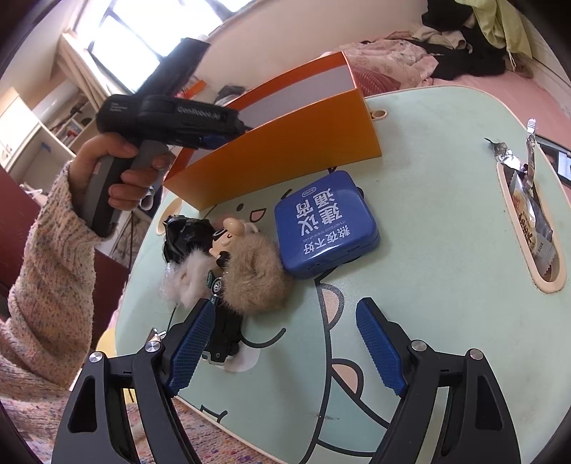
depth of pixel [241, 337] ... 15 centimetres.
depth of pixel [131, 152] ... 14 centimetres.
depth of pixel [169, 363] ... 6 centimetres.
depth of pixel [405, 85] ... 41 centimetres.
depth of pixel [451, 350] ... 8 centimetres.
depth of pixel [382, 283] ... 12 centimetres.
